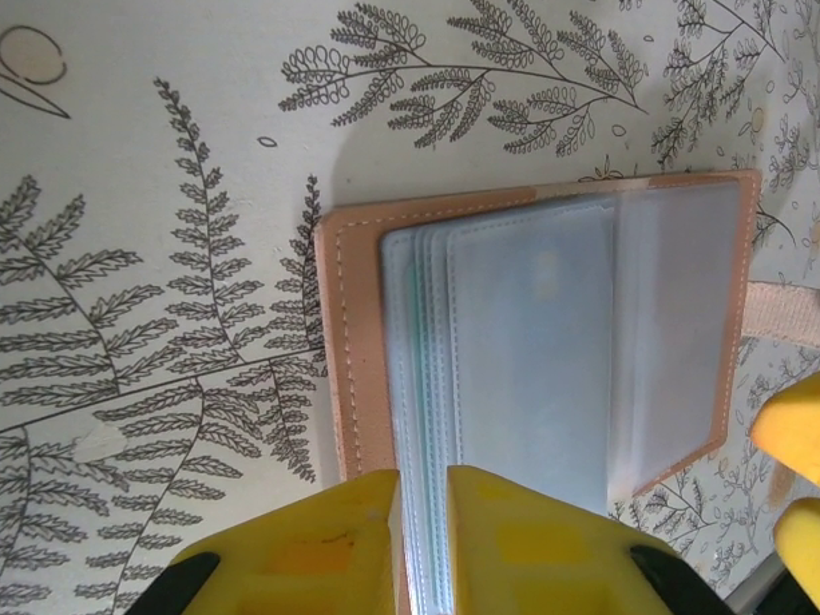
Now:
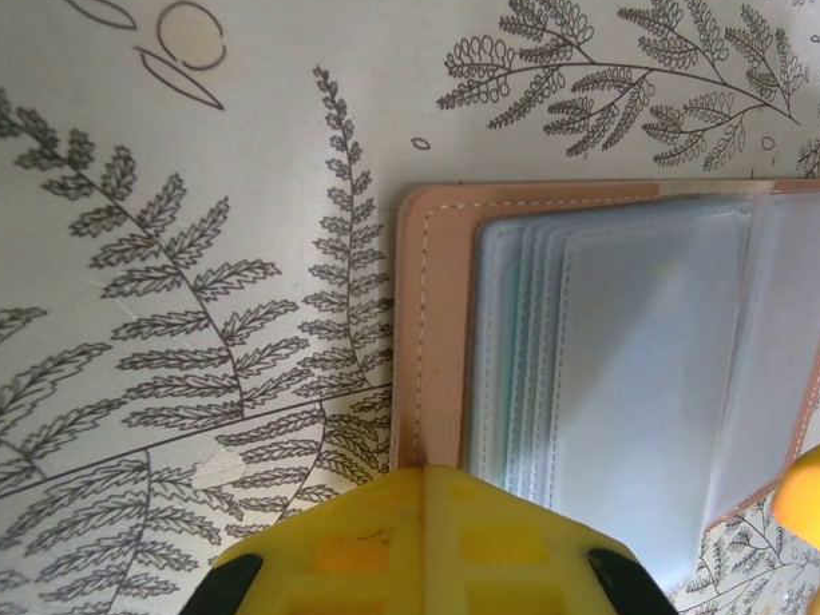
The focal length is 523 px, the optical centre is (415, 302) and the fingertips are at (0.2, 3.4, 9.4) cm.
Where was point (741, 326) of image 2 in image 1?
[621, 303]
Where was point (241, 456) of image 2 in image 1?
[121, 430]
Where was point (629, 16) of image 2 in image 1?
[459, 24]
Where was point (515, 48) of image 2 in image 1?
[350, 56]
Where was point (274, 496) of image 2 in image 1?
[159, 468]
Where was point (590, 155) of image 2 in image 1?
[439, 146]
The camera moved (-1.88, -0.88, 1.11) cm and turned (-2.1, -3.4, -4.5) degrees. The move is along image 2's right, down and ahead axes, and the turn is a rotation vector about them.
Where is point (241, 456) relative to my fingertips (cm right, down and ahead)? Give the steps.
Match in image 1: (121, 430)
Lens distortion: small
Corrected for the turn = (121, 430) rotated by (2.1, 3.4, 4.5) degrees = (155, 385)
Disparity in x = 155 - 241 = -86 px
Pixels from centre = 155 - 415 = -260 px
Depth = (focal length × move right - pixels from centre × move ahead) / disparity = (523 × (-1.88) - (-260) × 1.11) / (-86) = (-983.24 - (-288.6)) / (-86) = -694.64 / (-86) = 8.1 cm
Right of the camera = (x - centre x) × depth / focal length = (241 - 415) × 8.1 / 523 = -2.7 cm
Down from the camera = (y - centre y) × depth / focal length = (456 - 302) × 8.1 / 523 = 2.4 cm
Offset = (right, down, depth) - fingertips = (-2.7, 2.4, 8.1) - (0.2, 3.4, 9.4) = (-2.9, -1.0, -1.3) cm
Would the fingertips close on that exact spot? maybe
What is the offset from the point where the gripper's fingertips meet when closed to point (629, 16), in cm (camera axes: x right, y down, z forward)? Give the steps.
Match in image 1: (459, 24)
Lens distortion: small
Corrected for the turn = (459, 24) rotated by (2.1, 3.4, 4.5) degrees = (515, 2)
Disparity in x = 515 - 629 = -114 px
Pixels from centre = 515 - 415 = 100 px
Depth = (focal length × move right - pixels from centre × move ahead) / disparity = (523 × (-1.88) - 100 × 1.11) / (-114) = (-983.24 - 111) / (-114) = -1094.24 / (-114) = 9.6 cm
Right of the camera = (x - centre x) × depth / focal length = (629 - 415) × 9.6 / 523 = 3.9 cm
Down from the camera = (y - centre y) × depth / focal length = (16 - 302) × 9.6 / 523 = -5.2 cm
Offset = (right, down, depth) - fingertips = (3.9, -5.2, 9.6) - (0.2, 3.4, 9.4) = (3.7, -8.6, 0.2) cm
Would the fingertips close on that exact spot? no
